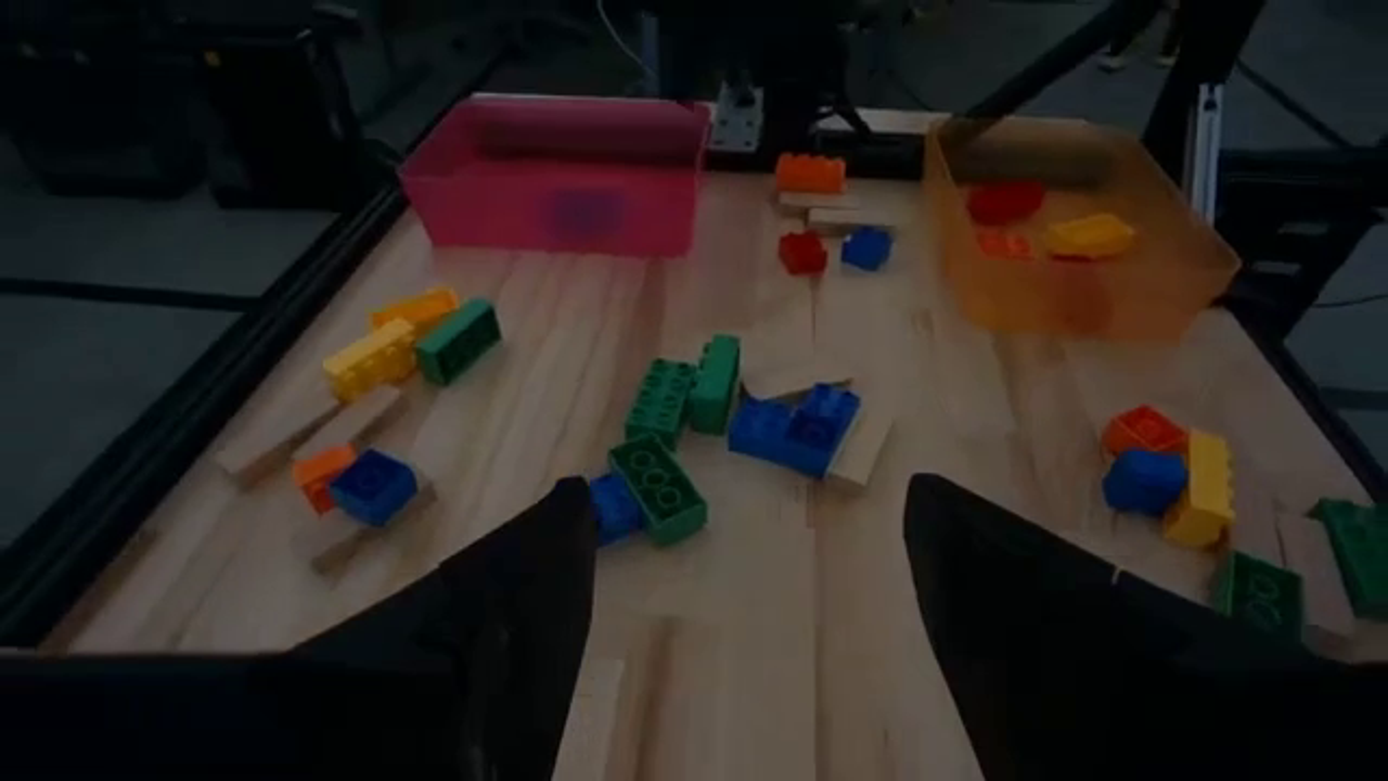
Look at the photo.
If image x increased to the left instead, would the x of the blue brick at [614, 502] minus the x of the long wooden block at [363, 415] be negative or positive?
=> negative
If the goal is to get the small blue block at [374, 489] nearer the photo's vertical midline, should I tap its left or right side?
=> left
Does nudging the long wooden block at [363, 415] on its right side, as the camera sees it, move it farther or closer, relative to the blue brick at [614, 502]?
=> farther
